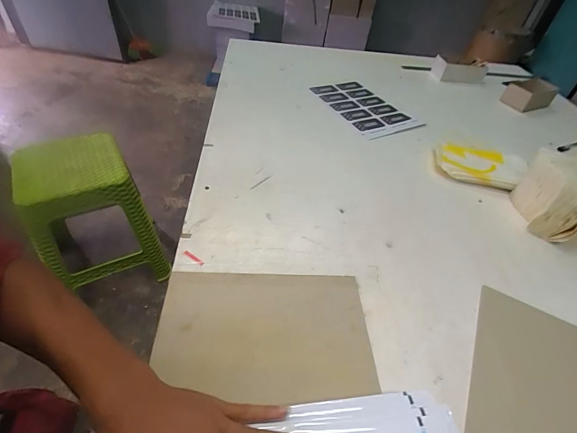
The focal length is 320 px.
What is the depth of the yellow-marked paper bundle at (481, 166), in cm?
71.7
